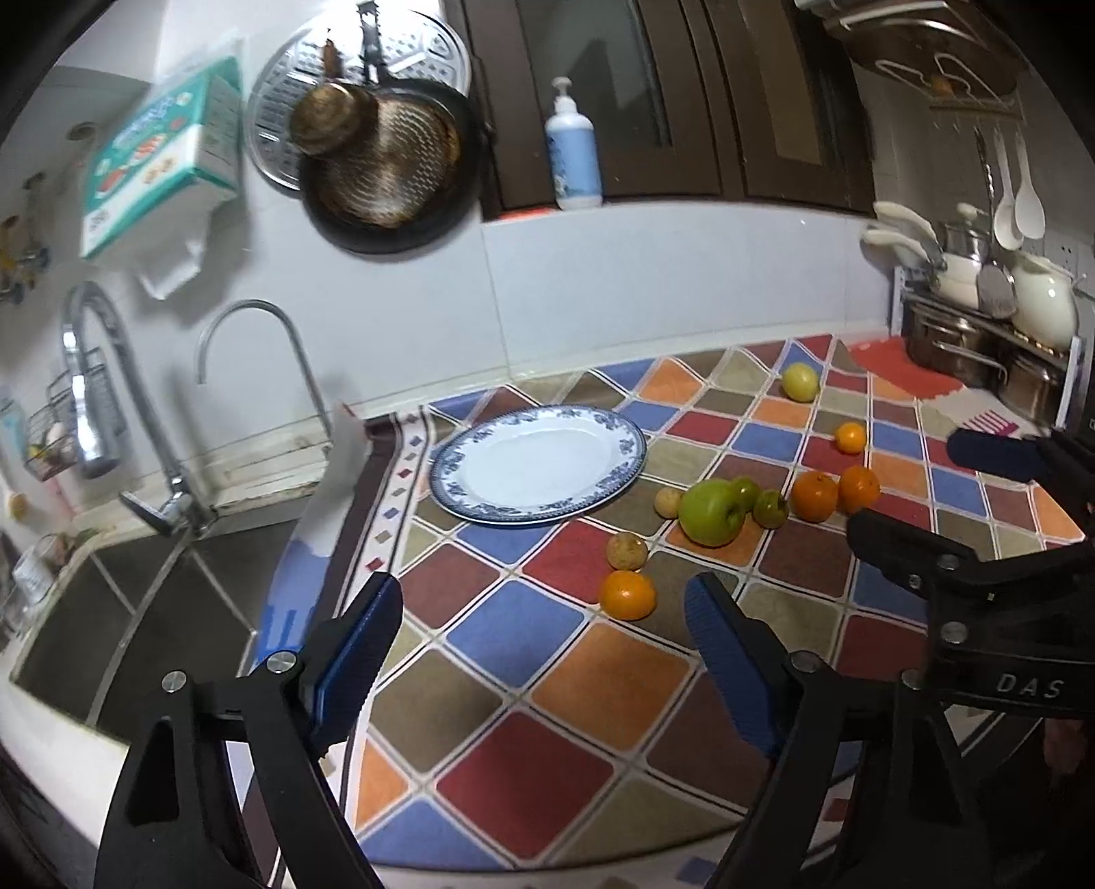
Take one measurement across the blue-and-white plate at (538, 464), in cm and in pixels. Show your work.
Real span ≈ 21.5 cm
Edge pixels: (430, 484), (646, 446)
Apparent span = √((646 - 430)² + (484 - 446)²) = 219 px
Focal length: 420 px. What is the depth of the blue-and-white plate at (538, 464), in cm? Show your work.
Depth = focal length × real span / apparent span = 420 × 21.5 / 219 = 41.2 cm
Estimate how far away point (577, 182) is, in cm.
43.3
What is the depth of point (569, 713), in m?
0.202
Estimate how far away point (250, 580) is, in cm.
36.8
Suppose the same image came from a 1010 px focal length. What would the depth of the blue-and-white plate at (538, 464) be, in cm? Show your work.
Depth = focal length × real span / apparent span = 1010 × 21.5 / 219 = 99.2 cm
